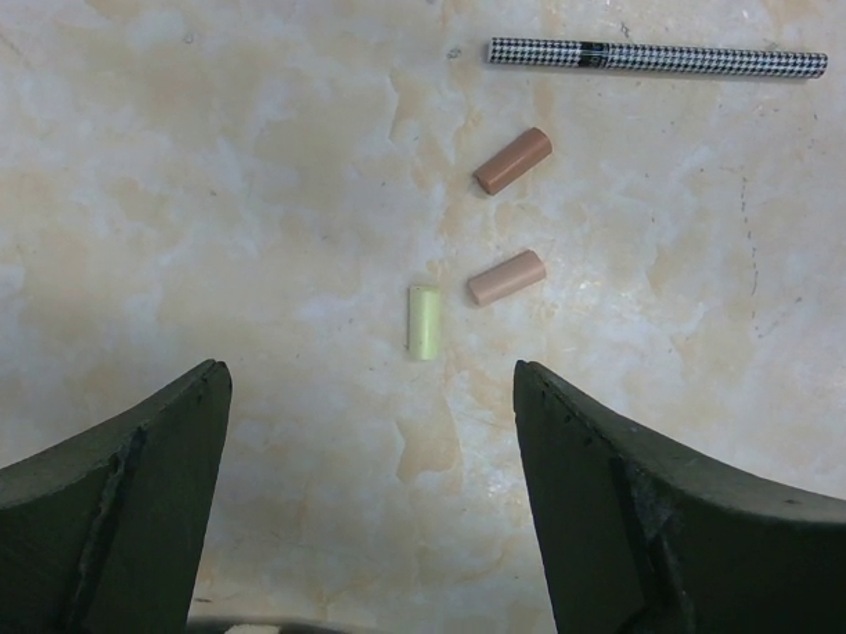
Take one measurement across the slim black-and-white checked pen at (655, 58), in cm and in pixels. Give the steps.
True span: about 12.9 cm
Edge pixels: (488, 50), (825, 67)
Span in pixels = sqrt((825 - 488)^2 + (67 - 50)^2) = 337 px
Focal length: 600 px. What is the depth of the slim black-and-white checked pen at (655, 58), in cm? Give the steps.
Depth = focal length * true span / span in pixels = 600 * 12.9 / 337 = 23.0 cm
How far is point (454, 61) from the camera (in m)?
0.242
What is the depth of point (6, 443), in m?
0.279
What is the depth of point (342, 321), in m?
0.262
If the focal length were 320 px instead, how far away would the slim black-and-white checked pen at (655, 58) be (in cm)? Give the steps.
Depth = focal length * true span / span in pixels = 320 * 12.9 / 337 = 12.2 cm
